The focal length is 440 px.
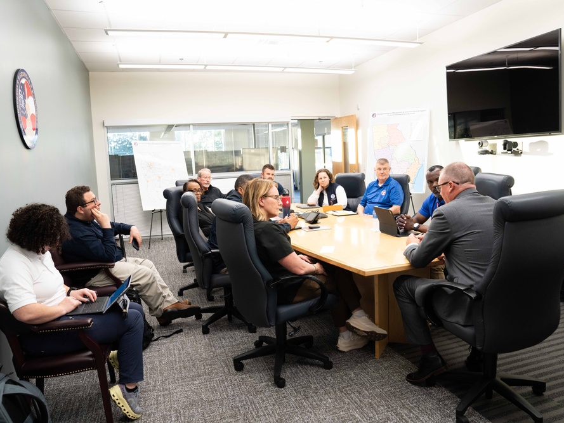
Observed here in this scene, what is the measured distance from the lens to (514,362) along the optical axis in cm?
258

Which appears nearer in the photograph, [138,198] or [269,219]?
[269,219]

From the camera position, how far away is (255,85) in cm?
802

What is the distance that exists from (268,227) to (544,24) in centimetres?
371

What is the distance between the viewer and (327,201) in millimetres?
5114

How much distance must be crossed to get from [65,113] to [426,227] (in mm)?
3779

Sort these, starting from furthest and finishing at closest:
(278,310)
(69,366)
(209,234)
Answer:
1. (209,234)
2. (278,310)
3. (69,366)

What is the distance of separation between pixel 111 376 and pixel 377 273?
1591mm

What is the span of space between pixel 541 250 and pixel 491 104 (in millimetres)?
3503

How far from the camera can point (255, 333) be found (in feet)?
10.5

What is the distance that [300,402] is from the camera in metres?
2.27

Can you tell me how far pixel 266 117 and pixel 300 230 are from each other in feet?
15.8

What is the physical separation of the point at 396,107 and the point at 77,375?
18.5ft

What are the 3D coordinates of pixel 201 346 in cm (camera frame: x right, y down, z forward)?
(-55, 92, 303)

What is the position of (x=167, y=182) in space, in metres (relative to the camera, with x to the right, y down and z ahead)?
(-1.91, -0.47, 7.45)

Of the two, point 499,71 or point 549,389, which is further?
point 499,71

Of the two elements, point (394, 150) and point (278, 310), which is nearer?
point (278, 310)

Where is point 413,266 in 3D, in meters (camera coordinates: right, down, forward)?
(0.70, 0.29, 2.34)

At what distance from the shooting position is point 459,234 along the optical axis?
207cm

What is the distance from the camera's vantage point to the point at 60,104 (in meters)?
4.43

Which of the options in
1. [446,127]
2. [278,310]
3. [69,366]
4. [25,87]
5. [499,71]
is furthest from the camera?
[446,127]

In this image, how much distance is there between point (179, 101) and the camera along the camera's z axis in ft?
25.2

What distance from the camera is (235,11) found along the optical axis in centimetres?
470
